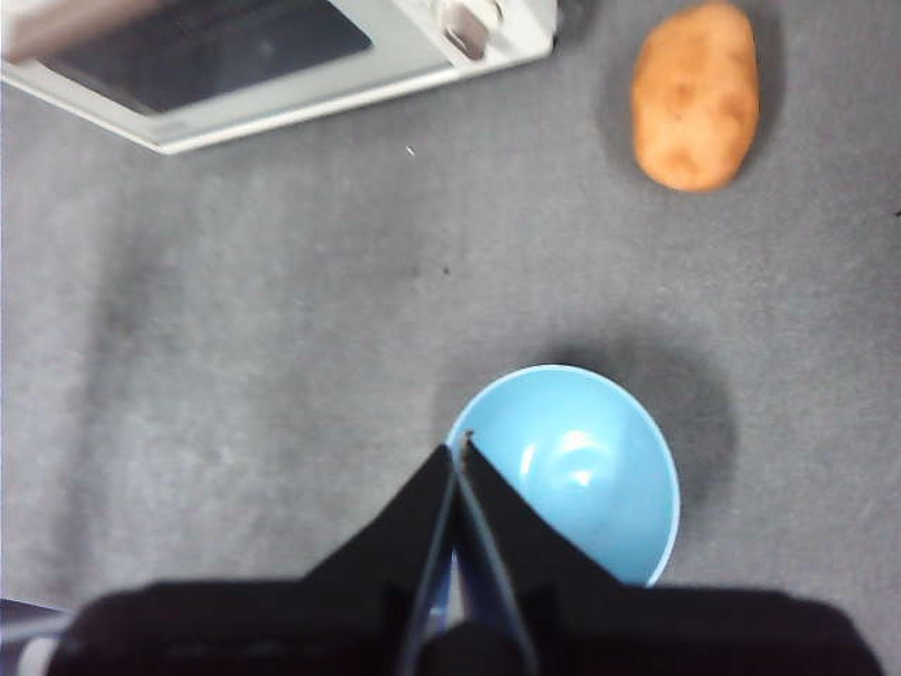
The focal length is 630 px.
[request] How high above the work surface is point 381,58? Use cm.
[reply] 6
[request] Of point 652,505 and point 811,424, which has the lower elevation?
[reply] point 811,424
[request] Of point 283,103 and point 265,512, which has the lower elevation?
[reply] point 265,512
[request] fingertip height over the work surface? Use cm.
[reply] 23
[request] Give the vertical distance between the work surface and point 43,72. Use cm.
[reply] 14
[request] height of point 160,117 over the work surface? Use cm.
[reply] 6
